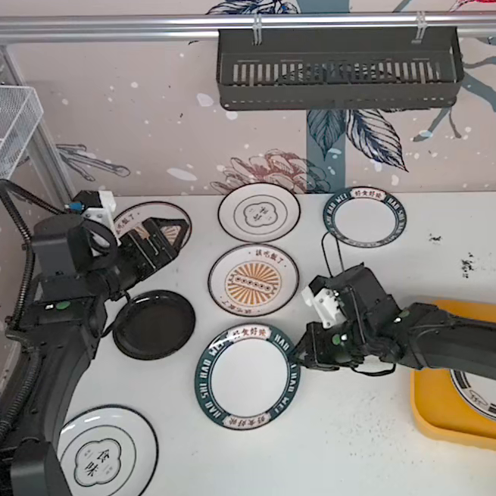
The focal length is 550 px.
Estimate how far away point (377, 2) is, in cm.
94.7
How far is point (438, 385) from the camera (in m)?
0.90
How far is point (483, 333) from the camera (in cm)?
60.7
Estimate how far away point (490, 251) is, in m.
1.13
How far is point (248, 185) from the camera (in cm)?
123.1
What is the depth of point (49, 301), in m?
0.64
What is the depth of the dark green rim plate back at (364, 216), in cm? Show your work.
Endpoints: (328, 198), (400, 234)
True span ≈ 17.7 cm
Span in the image = sqrt((400 - 328)^2 + (234 - 198)^2) = 80 px
Distance = focal length * true span / span in the image = 550 * 17.7 / 80 = 121.7 cm
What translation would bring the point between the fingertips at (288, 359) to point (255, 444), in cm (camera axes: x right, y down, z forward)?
-5.1, 13.0, -2.5
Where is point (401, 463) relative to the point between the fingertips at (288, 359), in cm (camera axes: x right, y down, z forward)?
17.9, 15.4, -4.2
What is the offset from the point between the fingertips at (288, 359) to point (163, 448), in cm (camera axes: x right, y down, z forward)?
-19.8, 13.7, -2.5
